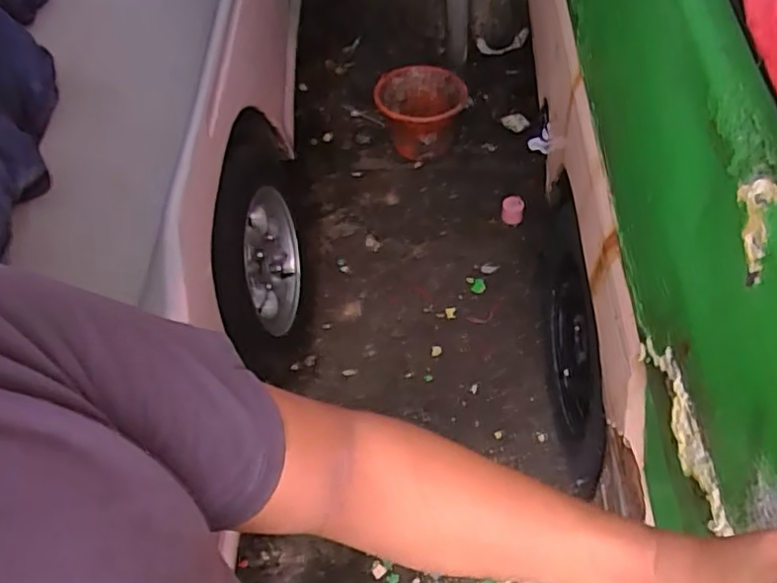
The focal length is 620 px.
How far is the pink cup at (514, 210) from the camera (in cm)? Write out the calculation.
Opposite edges: (513, 195), (513, 226)
True size: about 9.1 cm
Size in pixels = 226 - 195 = 31 px
Depth = focal length * true size / size in pixels = 620 * 9.1 / 31 = 182.0 cm
